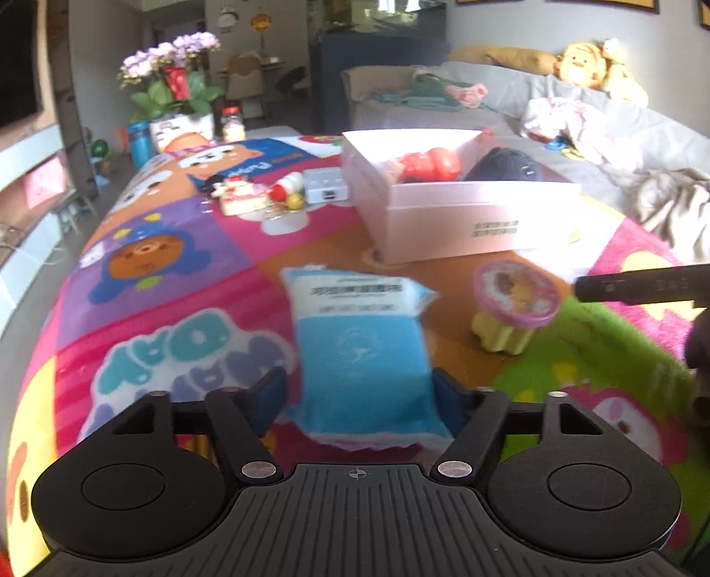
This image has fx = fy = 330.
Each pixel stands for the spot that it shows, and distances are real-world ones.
Question: how far between point 188,192 and point 477,49
No need to be exact. Tell me briefly.
Answer: Approximately 199 cm.

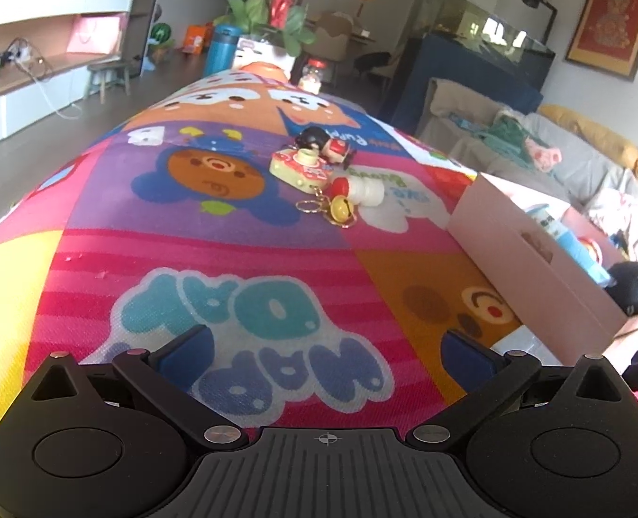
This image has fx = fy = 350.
Question: how far between point 505,41 and point 236,150
No need to be exact. Tell me briefly.
Answer: Approximately 266 cm.

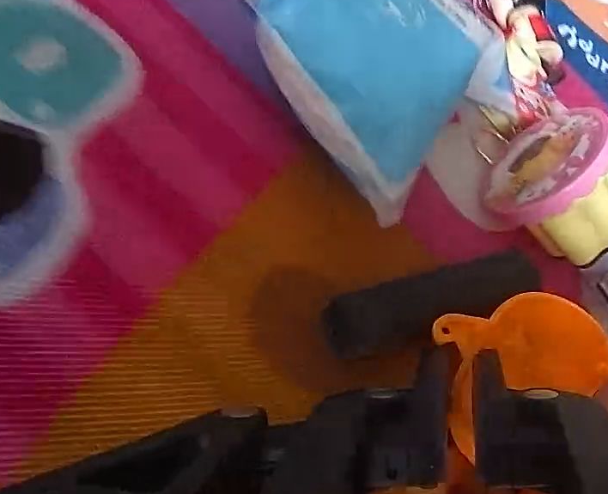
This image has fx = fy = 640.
Question: how far between point 111,300 and point 126,142
No need to be exact. Tell me briefly.
Answer: Approximately 5 cm.

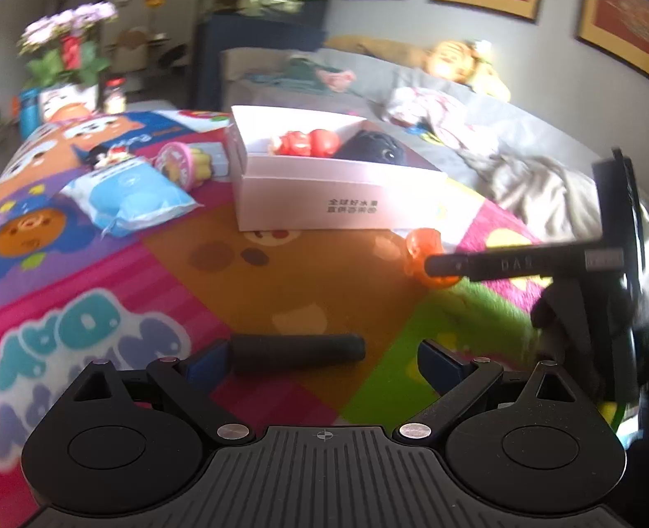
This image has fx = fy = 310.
Question: how far between point 533,160 and point 359,153
No need to be exact. Tell me briefly.
Answer: Approximately 103 cm.

